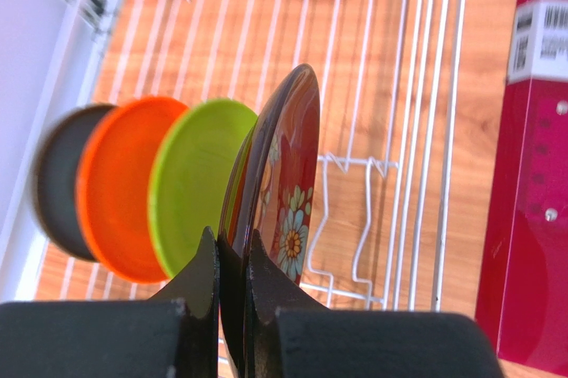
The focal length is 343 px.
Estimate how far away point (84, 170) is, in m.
0.22
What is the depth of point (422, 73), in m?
0.31
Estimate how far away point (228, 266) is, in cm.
9.8
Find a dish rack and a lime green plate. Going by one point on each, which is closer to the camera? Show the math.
Dish rack: pixel (369, 205), depth ≈ 30.3 cm
Lime green plate: pixel (192, 185), depth ≈ 23.8 cm
Comparison: 23.8 < 30.3
Answer: lime green plate
